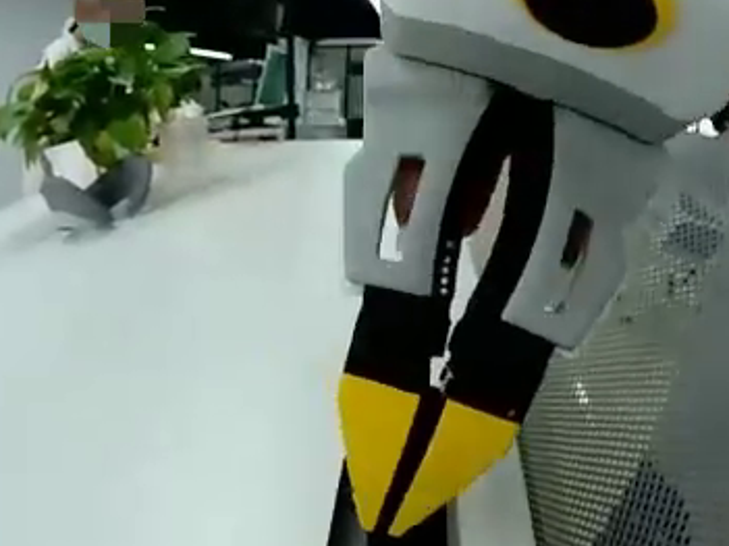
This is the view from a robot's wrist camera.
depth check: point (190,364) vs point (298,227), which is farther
Point (298,227).
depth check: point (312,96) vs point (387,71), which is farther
Point (312,96).
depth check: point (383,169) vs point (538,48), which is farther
Point (383,169).
